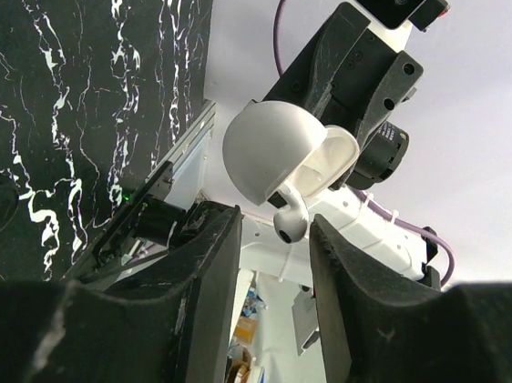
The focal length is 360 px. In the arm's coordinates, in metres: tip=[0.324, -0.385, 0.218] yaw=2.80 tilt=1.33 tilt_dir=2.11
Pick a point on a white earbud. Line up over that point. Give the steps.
White earbud: pixel (291, 219)
Going straight down, the gripper lands at: (273, 212)
Error right in the image ≈ -0.001 m
Error up in the image ≈ -0.001 m
Image right, in the arm's axes = (cos(yaw), sin(yaw)) = (cos(2.80), sin(2.80)) = (-0.942, 0.335)
Image up, in the arm's axes = (-sin(yaw), cos(yaw)) = (-0.335, -0.942)
Move = error right × image right + error up × image up = -0.001 × (-0.942, 0.335) + (-0.001) × (-0.335, -0.942) = (0.001, 0.001) m
Goal = tip + move = (0.324, -0.385) + (0.001, 0.001) = (0.325, -0.384) m
Length of the move = √(0.001² + 0.001²) = 0.001 m
Lined up before the move (within 0.02 m)? 0.001 < 0.02, so yes
